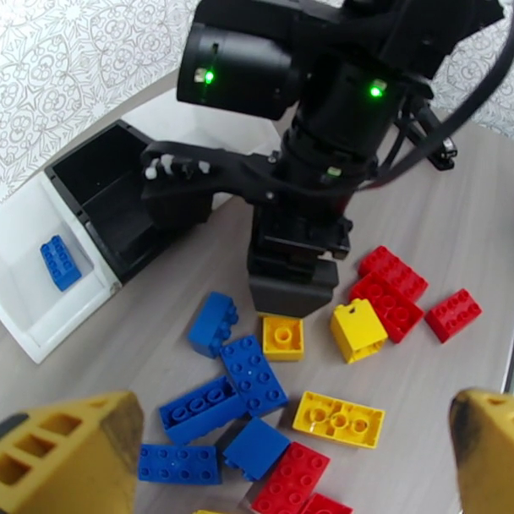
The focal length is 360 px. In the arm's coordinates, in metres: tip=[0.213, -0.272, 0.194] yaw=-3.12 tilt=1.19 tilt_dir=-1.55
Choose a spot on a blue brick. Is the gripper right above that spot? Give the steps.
Blue brick: at (256, 384)
Where the gripper would land: (290, 464)
Gap right in the image: about -0.026 m
Gap up in the image: about 0.065 m
Image right, in the arm's axes = (cos(yaw), sin(yaw)) = (cos(-3.12), sin(-3.12)) = (-1.000, -0.022)
Image up, in the arm's axes = (-sin(yaw), cos(yaw)) = (0.022, -1.000)
Move = gap right * image right + gap up * image up = -0.026 * (-1.000, -0.022) + 0.065 * (0.022, -1.000) = (0.027, -0.064) m
Goal = tip + move = (0.213, -0.272) + (0.027, -0.064) = (0.240, -0.336) m
Distance to move = sqrt(0.027^2 + (-0.064)^2) = 0.069 m
Lined up (within 0.02 m)? 0.069 >= 0.02, so no
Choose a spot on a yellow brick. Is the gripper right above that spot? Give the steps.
Yellow brick: at (360, 336)
Where the gripper would land: (290, 464)
Gap right in the image: about 0.056 m
Gap up in the image: about 0.099 m
Image right, in the arm's axes = (cos(yaw), sin(yaw)) = (cos(-3.12), sin(-3.12)) = (-1.000, -0.022)
Image up, in the arm's axes = (-sin(yaw), cos(yaw)) = (0.022, -1.000)
Move = gap right * image right + gap up * image up = 0.056 * (-1.000, -0.022) + 0.099 * (0.022, -1.000) = (-0.054, -0.100) m
Goal = tip + move = (0.213, -0.272) + (-0.054, -0.100) = (0.159, -0.372) m
Distance to move = sqrt((-0.054)^2 + (-0.100)^2) = 0.114 m
Lined up (within 0.02 m)? 0.114 >= 0.02, so no
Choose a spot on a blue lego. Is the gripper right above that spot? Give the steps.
Blue lego: at (64, 271)
Where the gripper would land: (290, 464)
Gap right in the image: about -0.237 m
Gap up in the image: about 0.162 m
Image right, in the arm's axes = (cos(yaw), sin(yaw)) = (cos(-3.12), sin(-3.12)) = (-1.000, -0.022)
Image up, in the arm's axes = (-sin(yaw), cos(yaw)) = (0.022, -1.000)
Move = gap right * image right + gap up * image up = -0.237 * (-1.000, -0.022) + 0.162 * (0.022, -1.000) = (0.241, -0.157) m
Goal = tip + move = (0.213, -0.272) + (0.241, -0.157) = (0.454, -0.429) m
Distance to move = sqrt(0.241^2 + (-0.157)^2) = 0.288 m
Lined up (within 0.02 m)? 0.288 >= 0.02, so no
